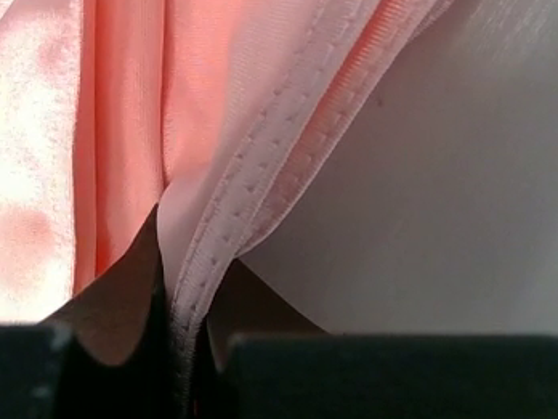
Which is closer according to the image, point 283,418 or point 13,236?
point 283,418

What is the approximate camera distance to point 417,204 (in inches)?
4.80

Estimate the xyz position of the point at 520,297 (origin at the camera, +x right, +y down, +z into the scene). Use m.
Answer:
(0.041, 0.015, 0.117)

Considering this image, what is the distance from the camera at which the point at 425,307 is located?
126 mm

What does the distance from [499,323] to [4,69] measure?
11.7cm

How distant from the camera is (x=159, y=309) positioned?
88 millimetres

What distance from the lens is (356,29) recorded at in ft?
0.312

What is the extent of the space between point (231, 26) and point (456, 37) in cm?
4.2

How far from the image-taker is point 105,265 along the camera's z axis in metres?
0.149

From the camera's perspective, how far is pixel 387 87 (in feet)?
0.390

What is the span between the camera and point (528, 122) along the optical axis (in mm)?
109

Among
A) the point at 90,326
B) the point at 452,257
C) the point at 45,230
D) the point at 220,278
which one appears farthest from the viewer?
the point at 45,230

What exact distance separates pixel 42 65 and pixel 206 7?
0.040 m

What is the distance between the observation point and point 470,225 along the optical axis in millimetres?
118

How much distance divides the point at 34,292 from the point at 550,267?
0.386 ft

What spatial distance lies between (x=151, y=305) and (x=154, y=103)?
60mm

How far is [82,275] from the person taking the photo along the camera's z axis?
14.9 centimetres

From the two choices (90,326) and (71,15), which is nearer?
(90,326)

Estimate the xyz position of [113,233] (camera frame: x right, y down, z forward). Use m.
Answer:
(-0.039, 0.006, 0.146)

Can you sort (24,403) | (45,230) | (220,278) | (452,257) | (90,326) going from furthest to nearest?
(45,230)
(452,257)
(220,278)
(90,326)
(24,403)

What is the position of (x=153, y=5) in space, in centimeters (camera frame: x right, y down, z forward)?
(-2.7, -4.3, 12.8)

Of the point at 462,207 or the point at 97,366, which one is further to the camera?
the point at 462,207

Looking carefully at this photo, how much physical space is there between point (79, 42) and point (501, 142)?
0.280 ft
